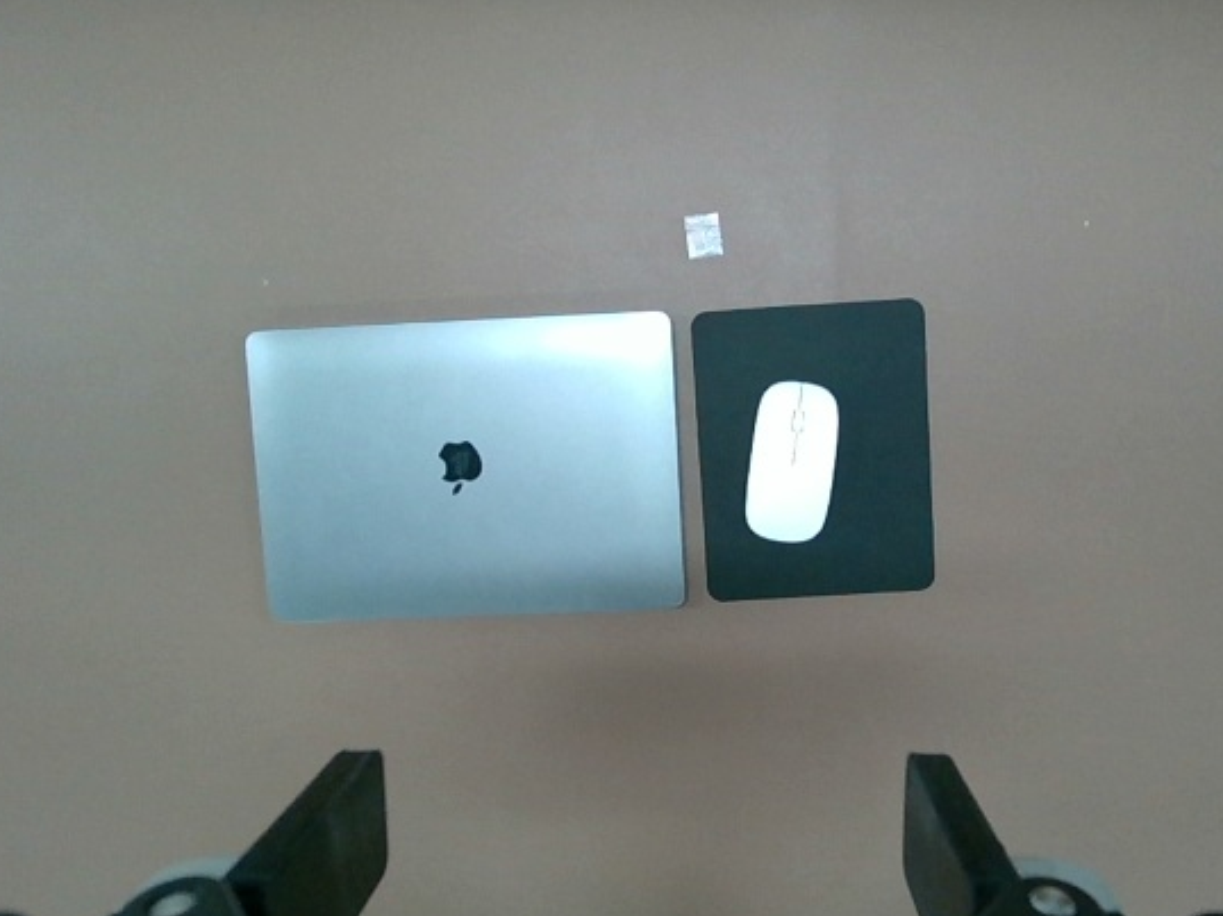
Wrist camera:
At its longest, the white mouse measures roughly 115 mm.
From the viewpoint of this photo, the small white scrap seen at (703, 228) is 614 mm away.
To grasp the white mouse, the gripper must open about 59 mm.
